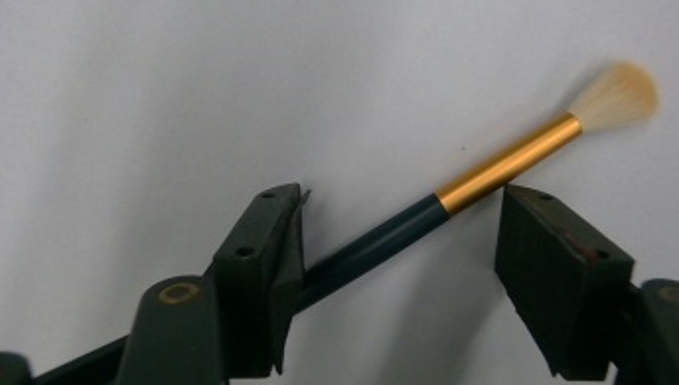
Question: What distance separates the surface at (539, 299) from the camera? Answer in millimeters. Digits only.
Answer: 75

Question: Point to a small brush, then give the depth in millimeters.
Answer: (502, 164), 99 millimeters

